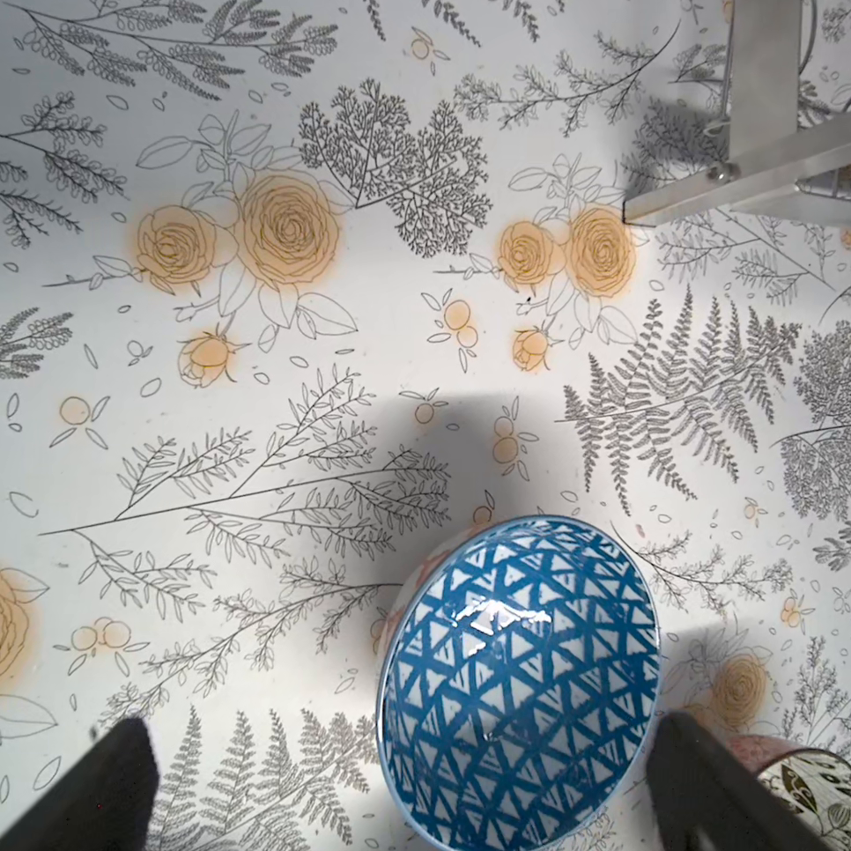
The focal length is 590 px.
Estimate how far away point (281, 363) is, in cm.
23.2
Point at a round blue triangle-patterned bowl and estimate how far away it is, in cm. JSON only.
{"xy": [520, 667], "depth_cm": 26.2}
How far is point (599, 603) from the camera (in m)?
0.25
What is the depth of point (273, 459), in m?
0.23
